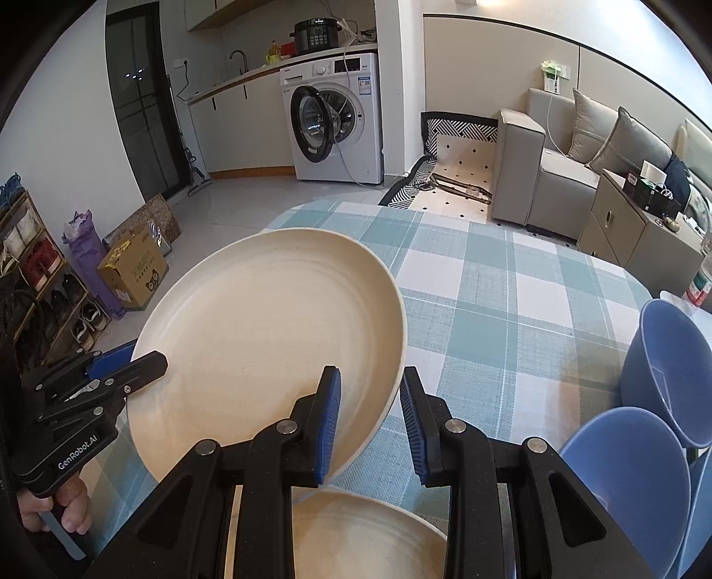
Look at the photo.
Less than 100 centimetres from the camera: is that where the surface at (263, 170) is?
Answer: No.
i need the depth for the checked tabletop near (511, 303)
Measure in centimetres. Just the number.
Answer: 28.9
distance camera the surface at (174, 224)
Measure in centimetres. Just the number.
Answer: 135.7
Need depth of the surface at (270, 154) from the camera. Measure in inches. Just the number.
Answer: 68.8
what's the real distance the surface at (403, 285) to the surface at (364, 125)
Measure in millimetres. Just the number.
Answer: 1384
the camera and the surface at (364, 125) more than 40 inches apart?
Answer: Yes.
